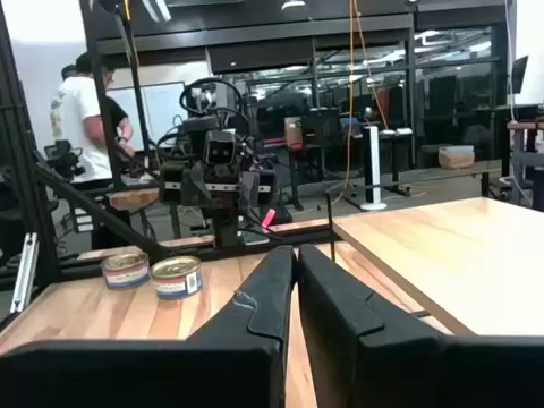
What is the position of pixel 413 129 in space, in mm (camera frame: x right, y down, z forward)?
(1378, -726, 3633)

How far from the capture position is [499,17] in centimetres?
355.3

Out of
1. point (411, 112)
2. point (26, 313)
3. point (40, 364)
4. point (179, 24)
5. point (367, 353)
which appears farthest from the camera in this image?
point (411, 112)

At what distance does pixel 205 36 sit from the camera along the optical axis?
10.000ft

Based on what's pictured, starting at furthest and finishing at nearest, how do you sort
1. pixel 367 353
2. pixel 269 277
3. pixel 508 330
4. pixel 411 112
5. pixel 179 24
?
pixel 411 112 → pixel 179 24 → pixel 508 330 → pixel 269 277 → pixel 367 353

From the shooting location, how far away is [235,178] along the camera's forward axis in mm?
594

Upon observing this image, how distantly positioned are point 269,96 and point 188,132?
2.805 metres

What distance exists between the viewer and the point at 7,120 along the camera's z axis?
0.644m

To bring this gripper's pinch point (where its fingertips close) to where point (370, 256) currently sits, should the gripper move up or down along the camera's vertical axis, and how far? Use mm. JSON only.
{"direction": "down", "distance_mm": 27}

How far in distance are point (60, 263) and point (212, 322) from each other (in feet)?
2.625

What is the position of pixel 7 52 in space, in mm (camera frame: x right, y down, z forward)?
(-461, -264, 627)

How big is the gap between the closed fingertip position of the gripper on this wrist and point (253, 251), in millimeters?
667

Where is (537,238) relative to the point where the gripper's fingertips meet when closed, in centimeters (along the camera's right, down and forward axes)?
(21.2, 1.0, 19.9)

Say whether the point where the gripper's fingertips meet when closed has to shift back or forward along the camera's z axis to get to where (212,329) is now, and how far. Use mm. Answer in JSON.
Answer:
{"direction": "back", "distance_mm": 48}

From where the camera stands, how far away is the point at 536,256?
27.5cm

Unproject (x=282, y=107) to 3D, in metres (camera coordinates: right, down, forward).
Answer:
(0.094, -0.867, 3.311)

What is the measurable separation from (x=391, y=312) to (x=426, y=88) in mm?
3998

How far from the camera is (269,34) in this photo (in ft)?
10.334

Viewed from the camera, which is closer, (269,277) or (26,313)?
(269,277)

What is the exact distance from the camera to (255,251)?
30.34 inches

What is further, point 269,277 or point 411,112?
point 411,112

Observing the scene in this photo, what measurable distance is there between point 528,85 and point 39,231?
3.649 m

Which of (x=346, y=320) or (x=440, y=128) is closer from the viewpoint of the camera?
(x=346, y=320)

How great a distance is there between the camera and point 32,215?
69.1 cm

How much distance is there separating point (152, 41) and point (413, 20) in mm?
2376

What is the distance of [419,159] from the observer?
369.7 cm

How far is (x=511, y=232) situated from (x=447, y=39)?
153.06 inches
